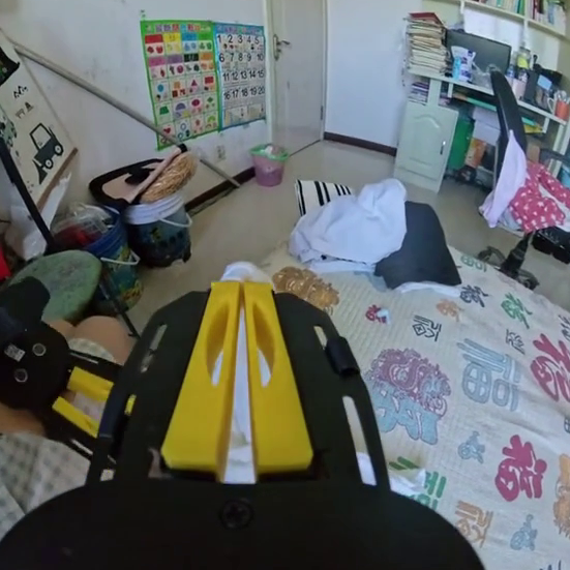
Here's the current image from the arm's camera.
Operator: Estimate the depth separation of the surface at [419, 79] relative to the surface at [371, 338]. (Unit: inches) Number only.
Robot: 46.5
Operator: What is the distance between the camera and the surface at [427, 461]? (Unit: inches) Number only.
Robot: 16.0
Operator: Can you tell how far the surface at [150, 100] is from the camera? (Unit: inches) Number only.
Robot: 46.9
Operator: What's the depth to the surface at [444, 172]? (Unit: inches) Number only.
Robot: 77.4
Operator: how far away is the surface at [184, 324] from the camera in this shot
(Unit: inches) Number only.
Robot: 3.6
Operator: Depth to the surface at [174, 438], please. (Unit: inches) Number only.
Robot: 2.3
